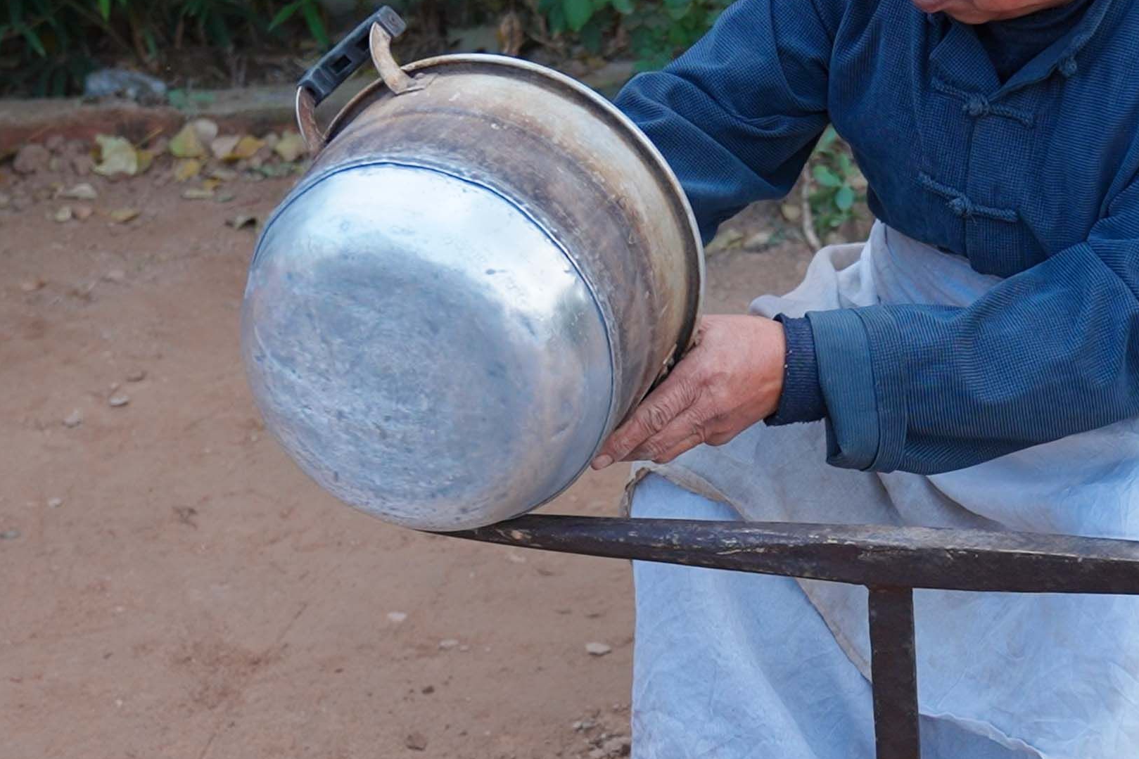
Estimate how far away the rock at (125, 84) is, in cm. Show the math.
Endpoints: (84, 83), (168, 89)
True size ≈ 20.7 cm
Size in pixels = sqrt((168 - 84)^2 + (89 - 83)^2) = 84 px
Focal length ≈ 2160 px
Depth = focal length * true size / size in pixels = 2160 * 20.7 / 84 = 532.3 cm
